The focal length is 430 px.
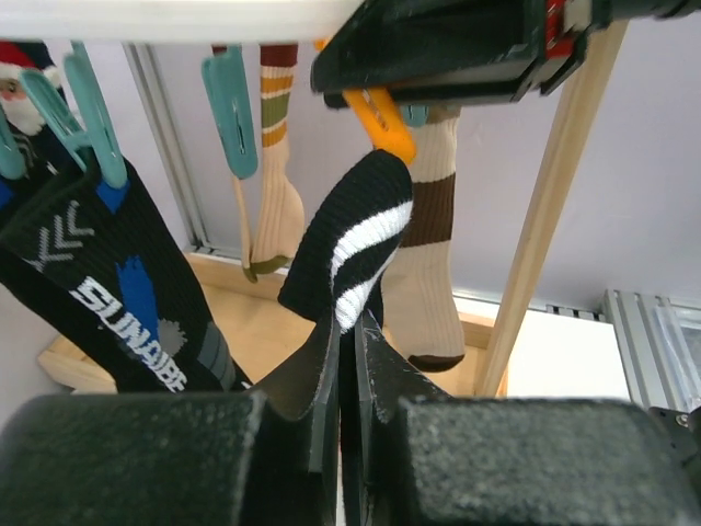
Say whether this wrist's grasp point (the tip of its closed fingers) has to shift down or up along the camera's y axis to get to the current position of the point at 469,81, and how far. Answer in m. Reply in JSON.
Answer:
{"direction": "up", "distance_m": 0.092}

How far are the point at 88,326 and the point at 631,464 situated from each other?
0.859 ft

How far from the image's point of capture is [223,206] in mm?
793

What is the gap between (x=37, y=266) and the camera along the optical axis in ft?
0.660

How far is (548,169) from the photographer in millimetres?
305

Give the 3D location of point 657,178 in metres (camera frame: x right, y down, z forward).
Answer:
(0.396, -0.119, 0.551)

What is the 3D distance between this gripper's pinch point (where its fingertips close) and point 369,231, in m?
0.031

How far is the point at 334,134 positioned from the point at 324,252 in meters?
0.516

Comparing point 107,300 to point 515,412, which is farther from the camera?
point 107,300

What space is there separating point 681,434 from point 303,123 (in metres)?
0.595

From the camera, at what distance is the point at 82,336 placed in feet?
0.787

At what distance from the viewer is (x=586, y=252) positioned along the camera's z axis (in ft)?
2.131

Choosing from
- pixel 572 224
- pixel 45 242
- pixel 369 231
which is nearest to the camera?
pixel 369 231

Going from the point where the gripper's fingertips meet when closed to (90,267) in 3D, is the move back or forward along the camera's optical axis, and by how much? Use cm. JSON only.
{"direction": "forward", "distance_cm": 6.4}

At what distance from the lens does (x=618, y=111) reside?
1.675ft

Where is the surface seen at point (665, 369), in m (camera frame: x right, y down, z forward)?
(0.421, 0.134, 0.572)

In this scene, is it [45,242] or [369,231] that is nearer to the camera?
[369,231]

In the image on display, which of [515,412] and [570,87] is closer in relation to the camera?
[515,412]

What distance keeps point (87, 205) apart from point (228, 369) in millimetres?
149

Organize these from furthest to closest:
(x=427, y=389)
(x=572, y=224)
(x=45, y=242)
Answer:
(x=572, y=224)
(x=45, y=242)
(x=427, y=389)

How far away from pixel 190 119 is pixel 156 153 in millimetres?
85

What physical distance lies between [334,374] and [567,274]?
68.4cm

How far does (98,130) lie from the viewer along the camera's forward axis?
200 mm

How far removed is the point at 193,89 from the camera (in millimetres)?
659

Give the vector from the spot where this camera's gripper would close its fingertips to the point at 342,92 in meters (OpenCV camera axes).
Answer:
(-0.003, -0.089, 0.024)

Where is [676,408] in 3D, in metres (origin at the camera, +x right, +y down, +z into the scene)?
(0.404, 0.172, 0.530)

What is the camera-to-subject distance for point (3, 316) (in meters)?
0.494
